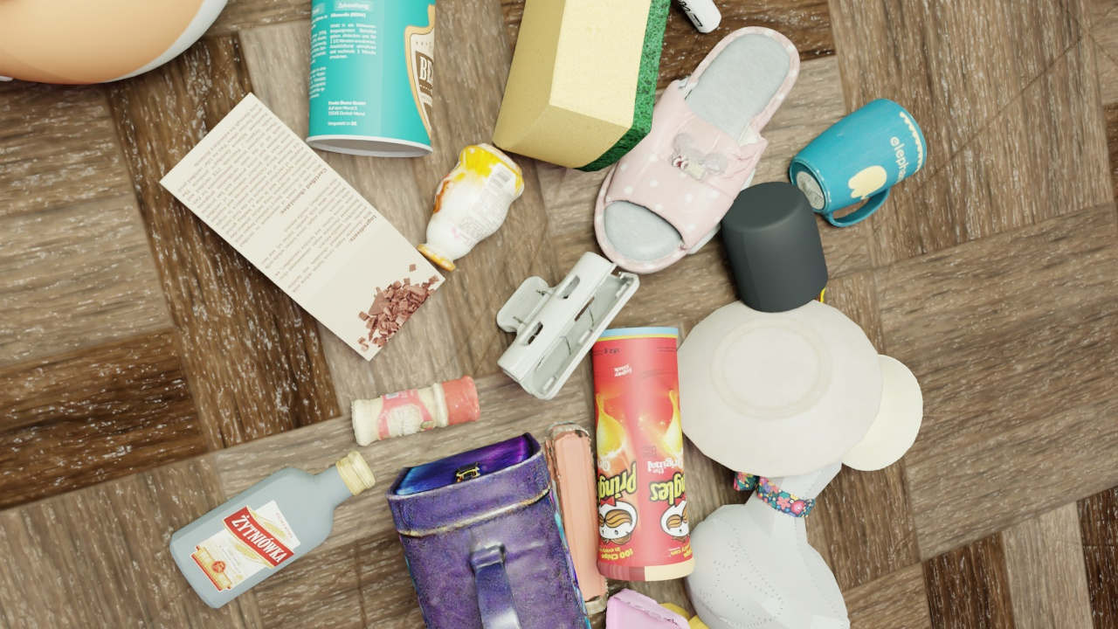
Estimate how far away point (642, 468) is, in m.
0.676
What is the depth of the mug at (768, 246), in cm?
75.5
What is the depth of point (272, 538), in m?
0.651
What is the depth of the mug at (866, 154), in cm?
78.8
